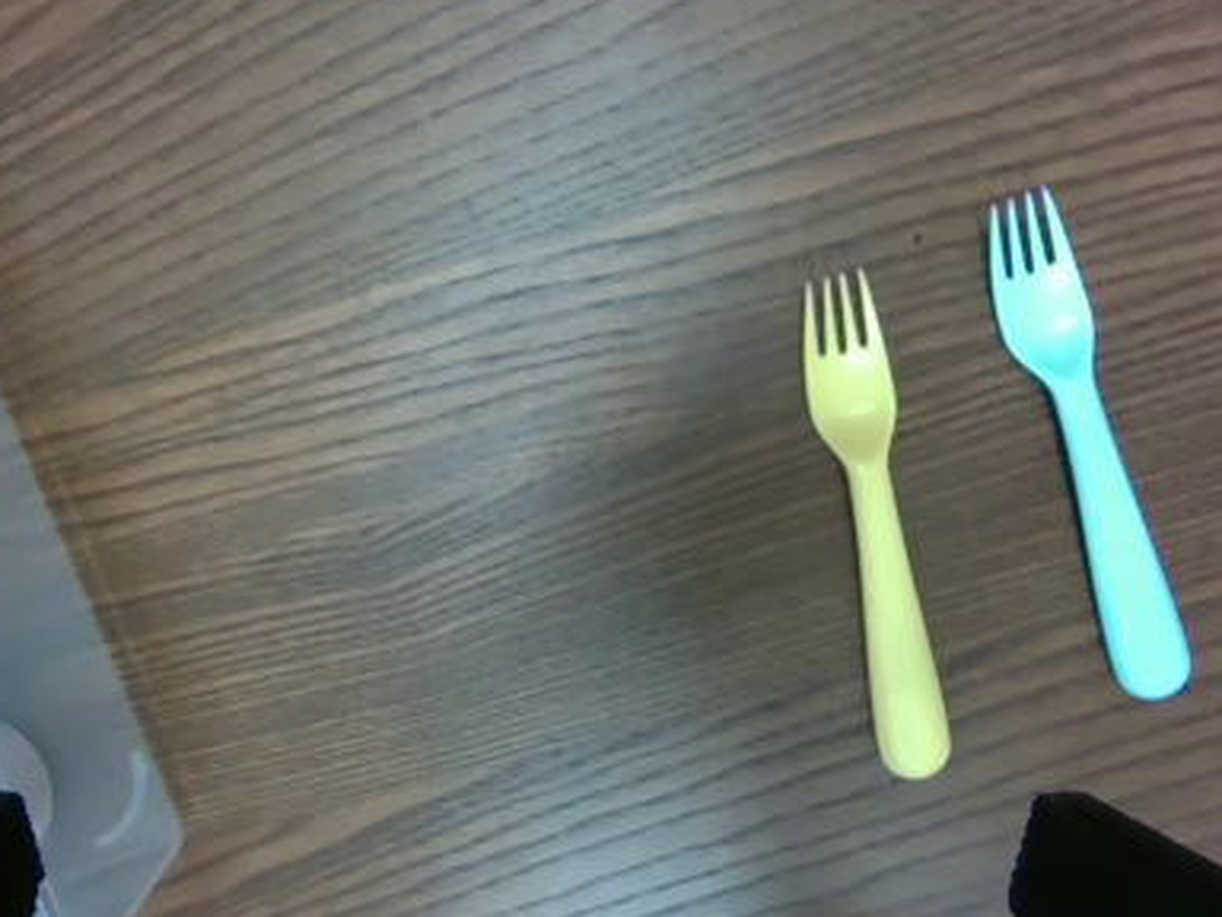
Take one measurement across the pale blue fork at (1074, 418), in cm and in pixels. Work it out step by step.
Real size ≈ 15.8 cm
Opposite edges: (1010, 198), (1156, 699)
Size in pixels = √((1156 - 1010)² + (699 - 198)²) = 522 px
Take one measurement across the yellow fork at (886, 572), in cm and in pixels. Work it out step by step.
Real size ≈ 15.7 cm
Opposite edges: (828, 280), (926, 774)
Size in pixels = √((926 - 828)² + (774 - 280)²) = 504 px
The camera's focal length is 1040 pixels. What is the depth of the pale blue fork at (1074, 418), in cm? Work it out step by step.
Distance from the camera = focal length · real size / size in pixels = 1040 · 15.8 / 522 = 31.5 cm
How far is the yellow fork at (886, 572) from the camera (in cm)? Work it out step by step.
Distance from the camera = focal length · real size / size in pixels = 1040 · 15.7 / 504 = 32.4 cm
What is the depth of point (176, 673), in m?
0.359
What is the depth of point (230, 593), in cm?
35.2
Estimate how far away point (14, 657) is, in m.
0.326
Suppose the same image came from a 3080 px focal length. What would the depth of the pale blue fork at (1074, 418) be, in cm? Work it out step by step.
Distance from the camera = focal length · real size / size in pixels = 3080 · 15.8 / 522 = 93.2 cm
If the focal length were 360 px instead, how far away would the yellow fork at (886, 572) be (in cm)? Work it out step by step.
Distance from the camera = focal length · real size / size in pixels = 360 · 15.7 / 504 = 11.2 cm
